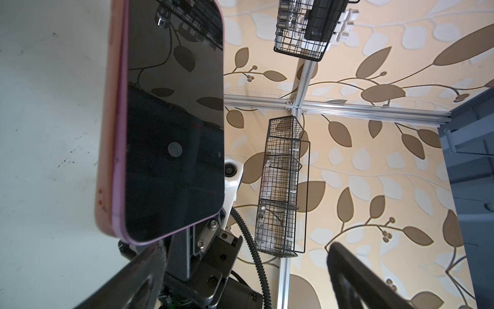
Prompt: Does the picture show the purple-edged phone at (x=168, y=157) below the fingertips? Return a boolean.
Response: False.

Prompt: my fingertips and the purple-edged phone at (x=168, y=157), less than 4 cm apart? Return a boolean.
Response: False

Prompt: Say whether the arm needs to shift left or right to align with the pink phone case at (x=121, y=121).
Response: Left.

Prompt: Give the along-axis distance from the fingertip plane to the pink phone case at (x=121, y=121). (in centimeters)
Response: About 0.7 cm.

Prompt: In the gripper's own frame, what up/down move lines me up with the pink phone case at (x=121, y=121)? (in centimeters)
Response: 6.7 cm up.

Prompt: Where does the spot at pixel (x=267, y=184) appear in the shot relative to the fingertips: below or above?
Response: Above.

